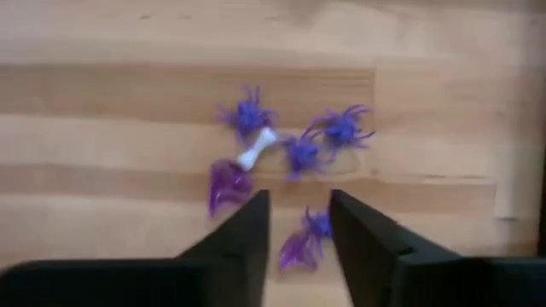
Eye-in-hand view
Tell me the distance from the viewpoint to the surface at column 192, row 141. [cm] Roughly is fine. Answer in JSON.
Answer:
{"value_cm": 15}
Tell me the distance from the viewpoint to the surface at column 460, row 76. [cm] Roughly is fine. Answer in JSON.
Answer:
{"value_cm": 15}
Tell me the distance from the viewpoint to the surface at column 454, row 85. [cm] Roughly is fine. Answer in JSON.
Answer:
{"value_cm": 15}
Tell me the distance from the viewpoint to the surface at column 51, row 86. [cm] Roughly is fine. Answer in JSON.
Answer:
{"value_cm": 15}
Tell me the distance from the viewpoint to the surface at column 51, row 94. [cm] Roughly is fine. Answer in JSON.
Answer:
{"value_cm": 15}
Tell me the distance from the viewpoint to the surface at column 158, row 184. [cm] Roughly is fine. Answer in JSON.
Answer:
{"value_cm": 15}
